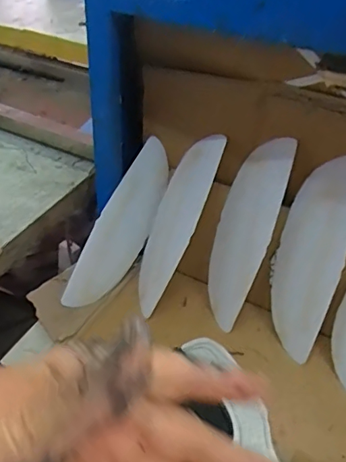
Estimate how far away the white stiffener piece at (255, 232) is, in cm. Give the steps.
Opposite edges: (284, 137), (220, 328)
Physical size ≈ 22.5 cm
Size in the image = sqrt((284 - 220)^2 + (328 - 137)^2) = 201 px
Focal length ≈ 520 px
Depth = focal length * physical size / size in the image = 520 * 22.5 / 201 = 58.2 cm
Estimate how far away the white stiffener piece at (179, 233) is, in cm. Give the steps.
Opposite edges: (217, 134), (143, 317)
Physical size ≈ 22.9 cm
Size in the image = sqrt((217 - 143)^2 + (317 - 134)^2) = 197 px
Depth = focal length * physical size / size in the image = 520 * 22.9 / 197 = 60.4 cm
